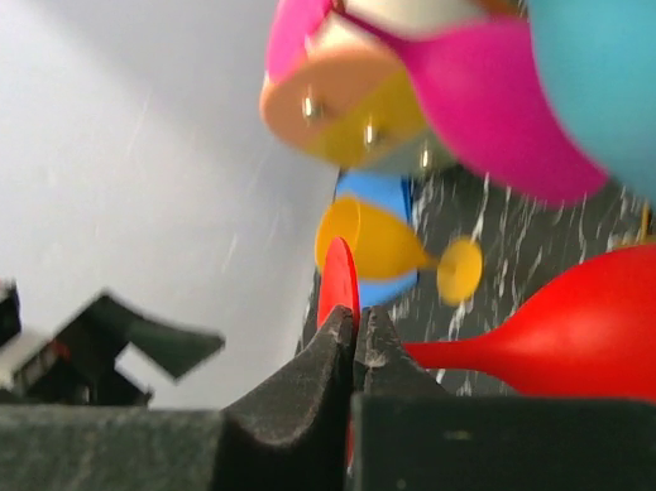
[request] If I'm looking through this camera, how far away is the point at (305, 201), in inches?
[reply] Roughly 37.9 inches from the viewpoint.
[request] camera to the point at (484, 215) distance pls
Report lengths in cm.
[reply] Its depth is about 60.4 centimeters.
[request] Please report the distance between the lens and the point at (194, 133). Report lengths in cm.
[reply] The point at (194, 133) sits about 87.6 centimeters away.
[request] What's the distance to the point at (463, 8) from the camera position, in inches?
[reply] Roughly 21.3 inches from the viewpoint.
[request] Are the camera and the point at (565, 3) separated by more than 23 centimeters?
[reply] No
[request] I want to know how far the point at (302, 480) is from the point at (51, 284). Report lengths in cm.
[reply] About 84.8 centimeters apart.
